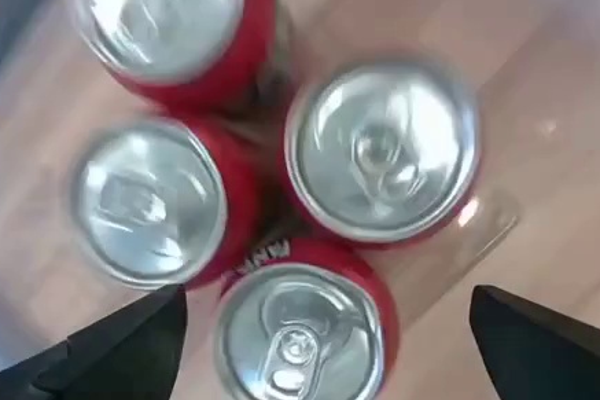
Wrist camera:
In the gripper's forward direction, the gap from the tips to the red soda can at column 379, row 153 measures 2.9 cm.
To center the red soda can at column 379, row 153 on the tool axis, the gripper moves 1.5 cm to the right and 3.2 cm up.
